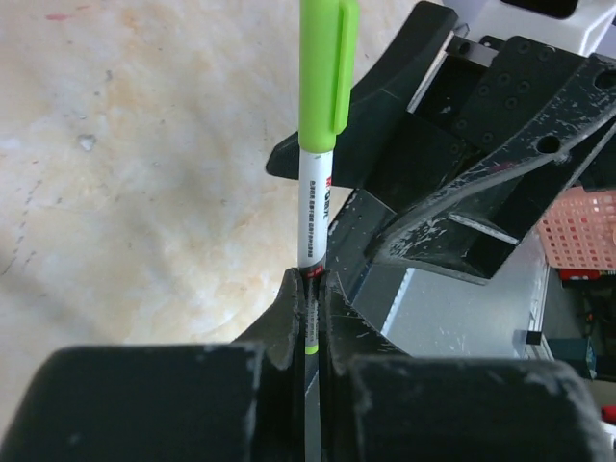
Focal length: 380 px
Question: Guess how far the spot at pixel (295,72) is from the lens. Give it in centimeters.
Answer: 33.2 cm

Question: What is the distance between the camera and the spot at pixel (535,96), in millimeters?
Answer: 162 mm

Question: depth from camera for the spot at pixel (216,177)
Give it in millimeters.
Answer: 263 mm

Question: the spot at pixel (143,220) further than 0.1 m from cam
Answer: yes

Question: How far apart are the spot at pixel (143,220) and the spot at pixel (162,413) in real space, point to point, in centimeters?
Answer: 21.2 cm

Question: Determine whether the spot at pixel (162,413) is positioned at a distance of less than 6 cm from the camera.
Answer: yes

